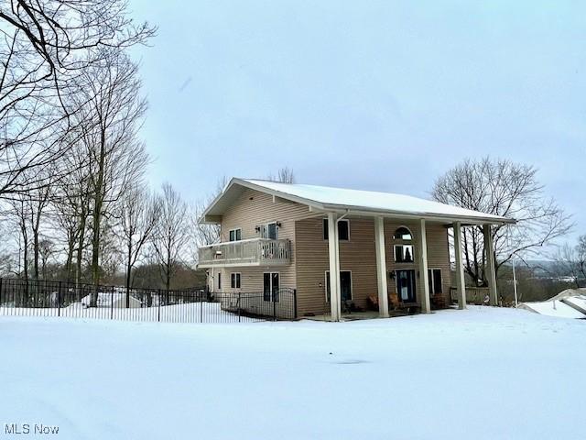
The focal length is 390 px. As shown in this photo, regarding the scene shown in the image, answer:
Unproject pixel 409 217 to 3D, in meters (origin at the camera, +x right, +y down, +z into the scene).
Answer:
(4.90, -0.10, 16.34)

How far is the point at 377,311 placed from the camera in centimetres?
1777

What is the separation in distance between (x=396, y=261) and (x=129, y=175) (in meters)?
15.0

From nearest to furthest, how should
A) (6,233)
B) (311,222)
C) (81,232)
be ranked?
1. (311,222)
2. (81,232)
3. (6,233)

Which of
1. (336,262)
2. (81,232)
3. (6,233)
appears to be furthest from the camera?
(6,233)

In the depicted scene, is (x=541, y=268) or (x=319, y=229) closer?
(x=319, y=229)

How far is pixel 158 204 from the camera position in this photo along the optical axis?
3231 cm

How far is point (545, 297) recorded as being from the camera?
40.3 m

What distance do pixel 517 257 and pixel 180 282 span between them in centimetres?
3117

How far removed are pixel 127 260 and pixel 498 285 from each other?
31541 mm

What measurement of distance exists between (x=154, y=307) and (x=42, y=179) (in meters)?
13.6

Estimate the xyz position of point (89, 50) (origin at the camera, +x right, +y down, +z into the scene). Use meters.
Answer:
(-3.75, -3.11, 7.17)

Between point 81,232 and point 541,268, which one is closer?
point 81,232

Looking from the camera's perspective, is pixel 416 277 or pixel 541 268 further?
pixel 541 268

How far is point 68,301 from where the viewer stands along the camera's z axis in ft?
67.2

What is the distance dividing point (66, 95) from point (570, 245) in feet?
181

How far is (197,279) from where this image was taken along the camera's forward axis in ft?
134

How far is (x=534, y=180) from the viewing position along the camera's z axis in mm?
29938

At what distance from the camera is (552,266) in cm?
3966

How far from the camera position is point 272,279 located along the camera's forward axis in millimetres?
17859

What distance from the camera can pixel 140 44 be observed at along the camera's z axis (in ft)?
22.5

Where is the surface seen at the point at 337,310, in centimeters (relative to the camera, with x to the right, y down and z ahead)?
(166, 336, 1450)

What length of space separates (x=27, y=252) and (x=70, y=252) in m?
10.3
